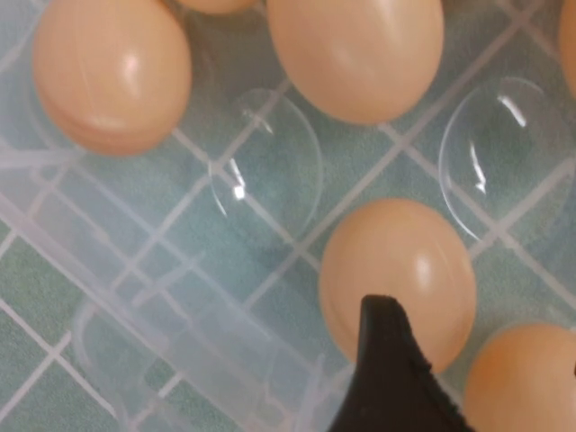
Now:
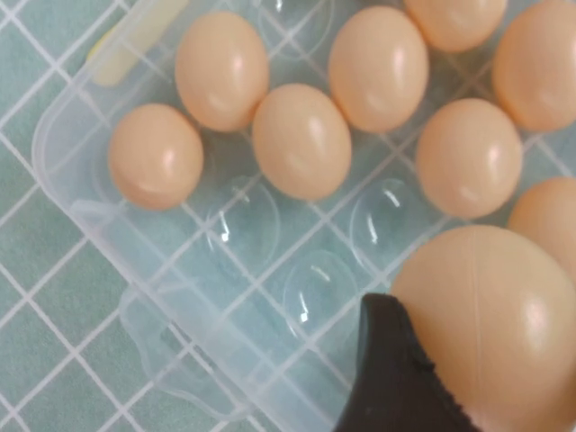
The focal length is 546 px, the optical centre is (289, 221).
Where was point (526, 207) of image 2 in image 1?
out of view
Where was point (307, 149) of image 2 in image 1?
[369, 33]
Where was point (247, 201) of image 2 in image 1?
[269, 130]
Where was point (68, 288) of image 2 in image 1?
[31, 267]
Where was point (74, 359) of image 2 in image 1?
[54, 362]
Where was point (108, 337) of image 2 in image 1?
[94, 330]
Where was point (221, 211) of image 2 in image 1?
[230, 150]
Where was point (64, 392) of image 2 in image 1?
[47, 403]
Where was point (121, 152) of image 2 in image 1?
[52, 66]
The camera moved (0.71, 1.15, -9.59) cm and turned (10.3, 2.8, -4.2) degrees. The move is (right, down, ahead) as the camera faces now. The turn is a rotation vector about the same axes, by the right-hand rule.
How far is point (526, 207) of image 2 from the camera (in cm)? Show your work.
Same point in image 1: out of view, so can't triangulate
Estimated depth ≈ 23.1 cm
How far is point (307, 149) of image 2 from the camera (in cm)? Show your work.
Same point in image 1: (369, 33)
Lens distortion: small
Corrected for the turn = (369, 33) rotated by (-10.3, -2.8, 4.2) degrees = (348, 143)
Disparity in x = 348 − 307 = 41 px
Pixels from centre = 348 − 289 = 59 px
Depth = (focal length × move right − pixels from centre × move ahead) / disparity = (546 × 0.71 − 59 × (-9.59)) / 41 = (387.66 − (-565.81)) / 41 = 953.47 / 41 = 23.3 cm
